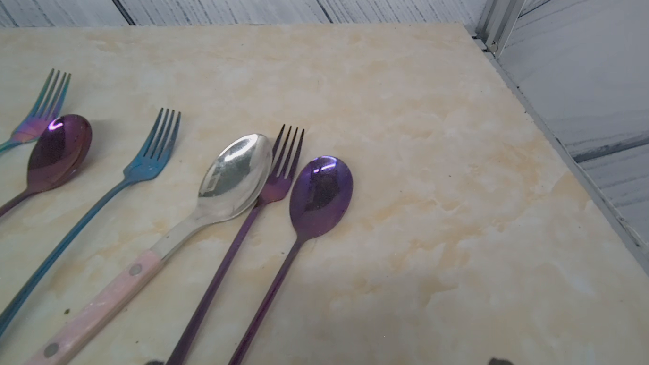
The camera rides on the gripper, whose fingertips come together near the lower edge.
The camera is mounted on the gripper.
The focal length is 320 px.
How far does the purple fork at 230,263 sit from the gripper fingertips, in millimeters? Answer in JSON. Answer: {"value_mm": 107}
